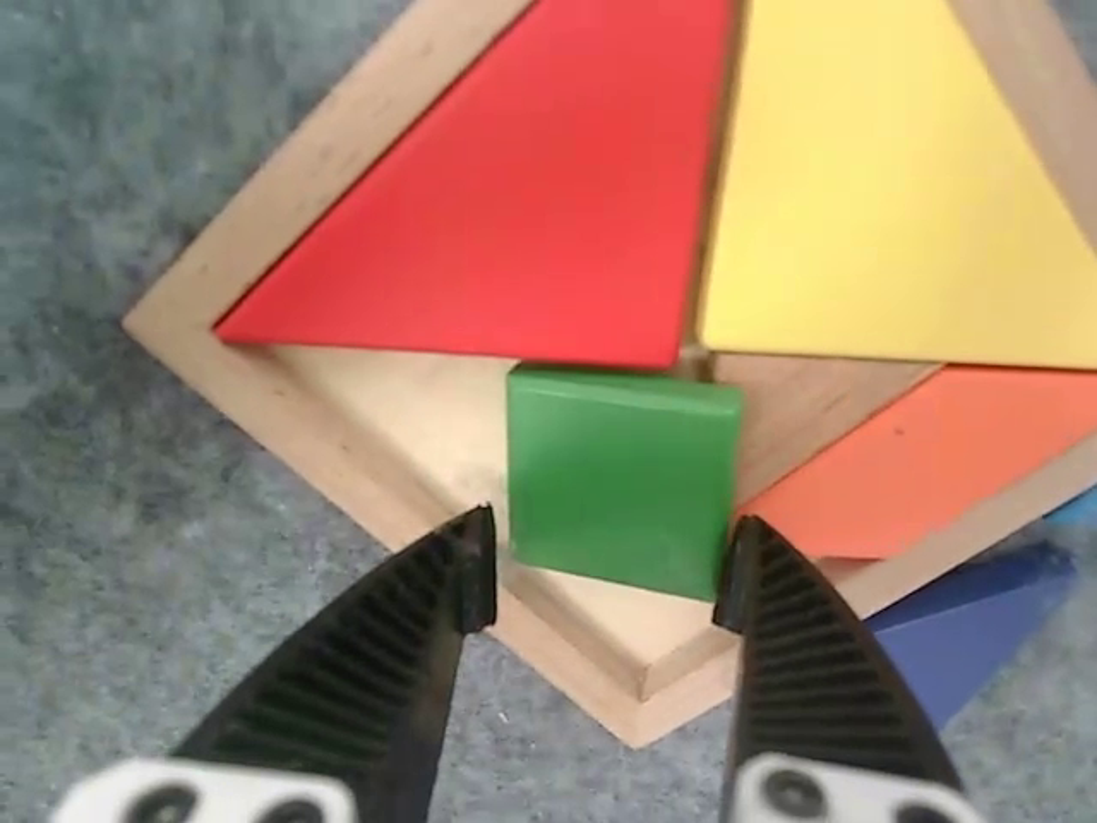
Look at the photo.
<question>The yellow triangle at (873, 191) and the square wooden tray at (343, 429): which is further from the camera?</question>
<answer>The square wooden tray.</answer>
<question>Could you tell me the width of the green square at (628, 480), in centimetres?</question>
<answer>About 3 centimetres.</answer>
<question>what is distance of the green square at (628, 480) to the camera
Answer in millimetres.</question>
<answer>About 118 millimetres.</answer>
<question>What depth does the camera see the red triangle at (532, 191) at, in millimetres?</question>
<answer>About 103 millimetres.</answer>
